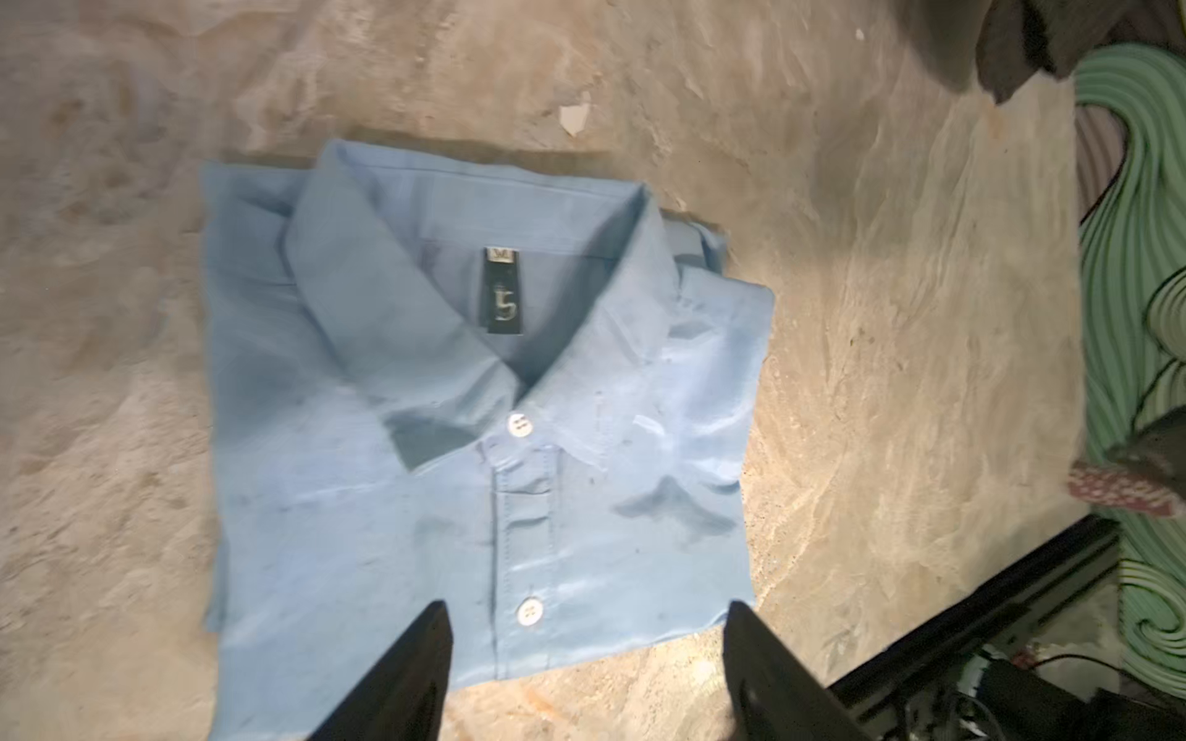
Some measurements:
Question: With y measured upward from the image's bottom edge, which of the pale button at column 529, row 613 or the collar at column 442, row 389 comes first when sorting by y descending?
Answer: the collar

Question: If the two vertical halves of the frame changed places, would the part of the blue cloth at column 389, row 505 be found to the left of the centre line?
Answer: no

